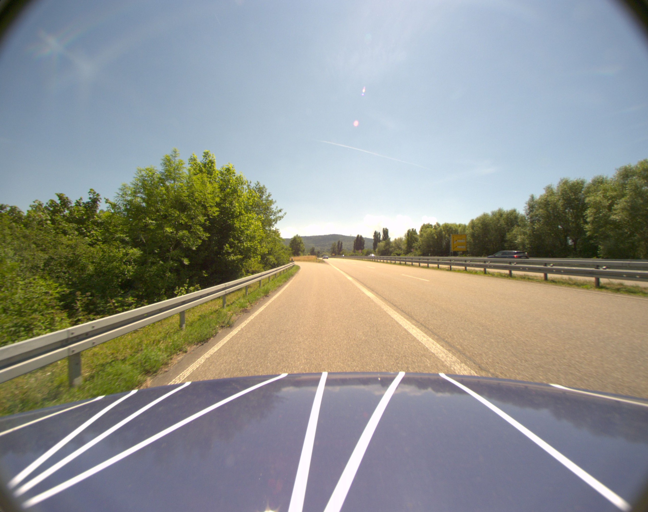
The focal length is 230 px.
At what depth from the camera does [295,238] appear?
3110 inches

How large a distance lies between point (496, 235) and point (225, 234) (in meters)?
44.0

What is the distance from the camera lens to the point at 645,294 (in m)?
7.92

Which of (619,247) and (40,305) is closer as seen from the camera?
(40,305)

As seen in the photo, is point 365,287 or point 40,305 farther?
point 365,287

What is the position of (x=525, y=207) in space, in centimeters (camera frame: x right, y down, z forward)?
(2809, -722, 3192)

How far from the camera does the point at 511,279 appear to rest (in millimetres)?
12377

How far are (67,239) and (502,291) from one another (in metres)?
16.0

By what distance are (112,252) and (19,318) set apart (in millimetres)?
3859

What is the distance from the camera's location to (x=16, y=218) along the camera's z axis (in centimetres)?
668

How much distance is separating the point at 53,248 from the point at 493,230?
50498mm

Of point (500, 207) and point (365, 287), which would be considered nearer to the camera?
point (365, 287)

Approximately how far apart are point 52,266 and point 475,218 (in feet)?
189

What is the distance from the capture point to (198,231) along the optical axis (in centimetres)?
859

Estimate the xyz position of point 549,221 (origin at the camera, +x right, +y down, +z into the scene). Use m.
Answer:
(28.21, -4.65, 28.68)

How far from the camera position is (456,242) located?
44.5 meters

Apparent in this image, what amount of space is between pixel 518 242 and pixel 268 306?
142ft

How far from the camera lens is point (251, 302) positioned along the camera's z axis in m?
7.51

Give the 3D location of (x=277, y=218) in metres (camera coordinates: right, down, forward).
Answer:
(-4.26, -3.60, 20.52)

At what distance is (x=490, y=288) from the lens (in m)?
9.75

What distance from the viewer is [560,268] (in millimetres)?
10533

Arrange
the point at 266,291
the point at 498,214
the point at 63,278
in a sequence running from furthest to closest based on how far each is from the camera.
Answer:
the point at 498,214
the point at 266,291
the point at 63,278

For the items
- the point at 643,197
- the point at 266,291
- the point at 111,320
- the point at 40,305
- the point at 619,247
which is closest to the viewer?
the point at 40,305
